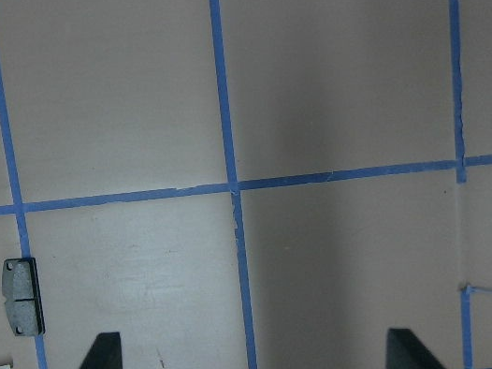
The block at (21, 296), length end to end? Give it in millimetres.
about 89 mm
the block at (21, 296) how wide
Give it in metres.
about 0.042 m
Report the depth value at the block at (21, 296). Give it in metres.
about 0.481 m
